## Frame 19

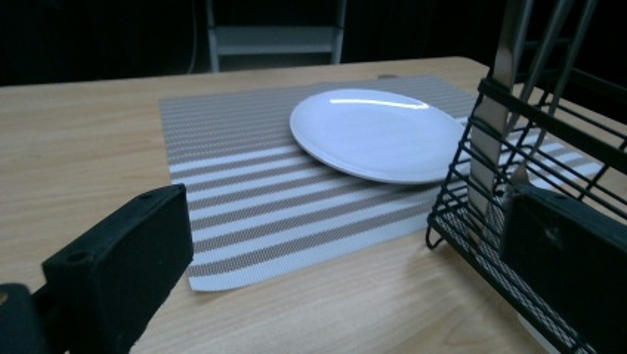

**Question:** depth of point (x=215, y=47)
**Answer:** 1.645 metres or so.

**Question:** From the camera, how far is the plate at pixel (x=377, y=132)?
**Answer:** Looks like 0.372 metres.

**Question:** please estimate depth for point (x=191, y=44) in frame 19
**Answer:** Around 1.805 metres.

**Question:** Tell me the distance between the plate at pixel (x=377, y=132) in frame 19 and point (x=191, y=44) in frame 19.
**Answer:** approx 1.774 metres

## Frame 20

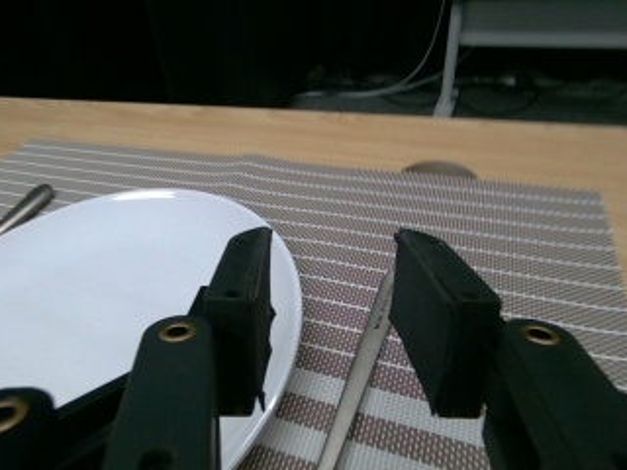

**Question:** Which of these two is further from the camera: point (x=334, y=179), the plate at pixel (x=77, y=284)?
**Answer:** I think point (x=334, y=179).

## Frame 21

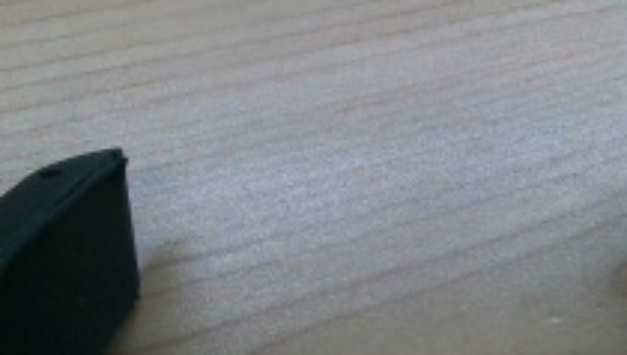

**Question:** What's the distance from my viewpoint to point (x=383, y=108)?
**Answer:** Around 0.114 metres.

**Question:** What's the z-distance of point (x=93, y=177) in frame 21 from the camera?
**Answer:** Its depth is about 0.081 metres.

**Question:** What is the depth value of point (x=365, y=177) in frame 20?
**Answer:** Roughly 0.279 metres.

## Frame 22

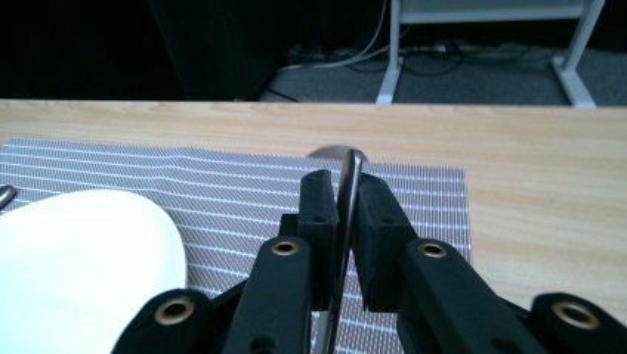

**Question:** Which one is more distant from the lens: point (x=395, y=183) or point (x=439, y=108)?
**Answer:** Point (x=439, y=108) is the farther one.

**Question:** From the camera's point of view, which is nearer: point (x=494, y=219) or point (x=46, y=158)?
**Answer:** Point (x=494, y=219), I think.

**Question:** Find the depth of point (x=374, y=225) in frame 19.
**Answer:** Roughly 0.259 metres from the viewpoint.

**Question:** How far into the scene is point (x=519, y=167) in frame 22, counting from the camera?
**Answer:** 0.208 metres or so.

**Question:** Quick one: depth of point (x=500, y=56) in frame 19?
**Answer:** It's roughly 0.160 metres from the lens.

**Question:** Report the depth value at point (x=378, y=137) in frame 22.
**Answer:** Point (x=378, y=137) in frame 22 sits about 0.252 metres away.

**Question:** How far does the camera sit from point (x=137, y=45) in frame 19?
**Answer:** 1.725 metres or so.

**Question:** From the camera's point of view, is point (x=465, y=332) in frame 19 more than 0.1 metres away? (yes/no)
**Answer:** yes

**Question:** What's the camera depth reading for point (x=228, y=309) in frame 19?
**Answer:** About 0.193 metres from the camera.

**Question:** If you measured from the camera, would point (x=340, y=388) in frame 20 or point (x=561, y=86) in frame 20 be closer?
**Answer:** Point (x=340, y=388) in frame 20 is the nearer one.

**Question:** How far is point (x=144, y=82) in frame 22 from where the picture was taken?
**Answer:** That's 1.345 metres.

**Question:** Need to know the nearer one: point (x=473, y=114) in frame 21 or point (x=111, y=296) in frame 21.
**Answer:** Point (x=111, y=296) in frame 21, it seems.

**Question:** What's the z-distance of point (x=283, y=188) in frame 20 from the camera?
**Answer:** Roughly 0.278 metres.

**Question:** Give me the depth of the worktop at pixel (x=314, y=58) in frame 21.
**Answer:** 0.119 metres or so.

